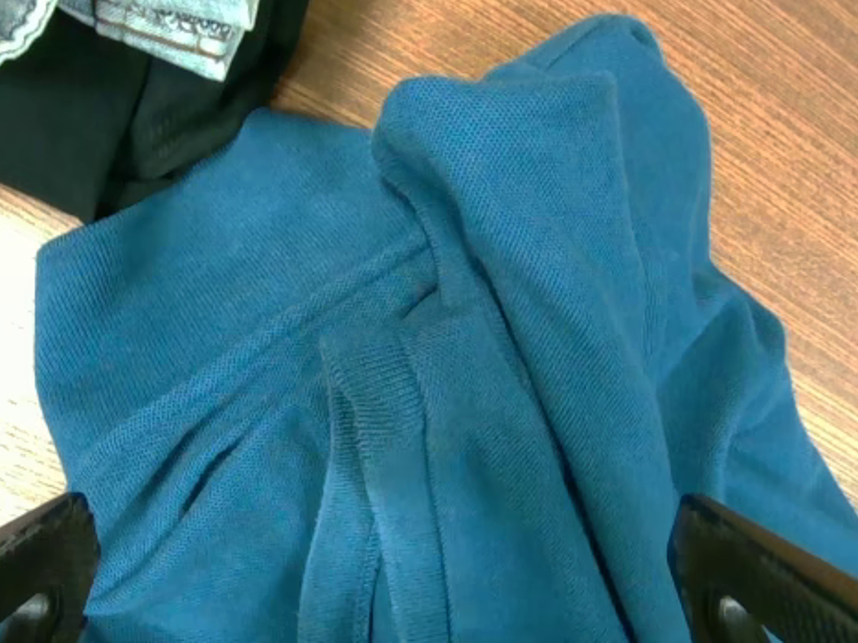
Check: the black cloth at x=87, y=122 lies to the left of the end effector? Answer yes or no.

yes

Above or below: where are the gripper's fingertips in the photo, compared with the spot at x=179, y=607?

The gripper's fingertips appear above the spot at x=179, y=607 in the photo.

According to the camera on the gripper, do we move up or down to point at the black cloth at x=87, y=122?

Up in the wrist-cam view.

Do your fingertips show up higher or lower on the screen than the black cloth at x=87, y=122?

In the image, the fingertips appear lower than the black cloth at x=87, y=122.

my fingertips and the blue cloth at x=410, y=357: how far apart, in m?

0.064 metres, roughly.

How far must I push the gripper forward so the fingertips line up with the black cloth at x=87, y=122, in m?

That'd be 0.096 metres.

